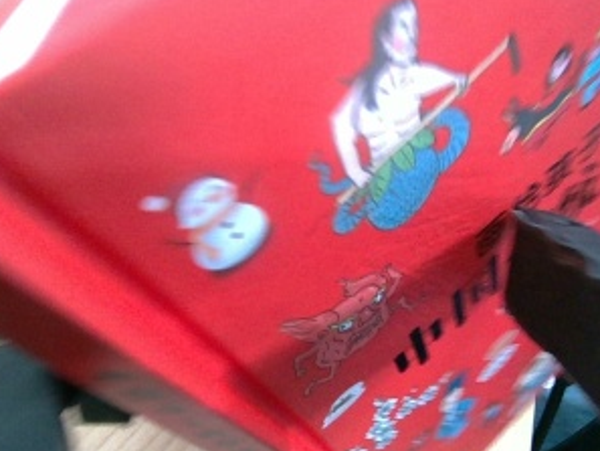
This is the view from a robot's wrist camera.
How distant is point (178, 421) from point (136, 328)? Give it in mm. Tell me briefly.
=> 24 millimeters
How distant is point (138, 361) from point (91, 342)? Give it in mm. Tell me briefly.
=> 8 millimeters
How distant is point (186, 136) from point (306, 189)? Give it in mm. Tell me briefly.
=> 21 millimeters
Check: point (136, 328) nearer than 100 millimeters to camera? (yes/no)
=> Yes
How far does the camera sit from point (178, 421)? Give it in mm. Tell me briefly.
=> Close to 78 millimeters.
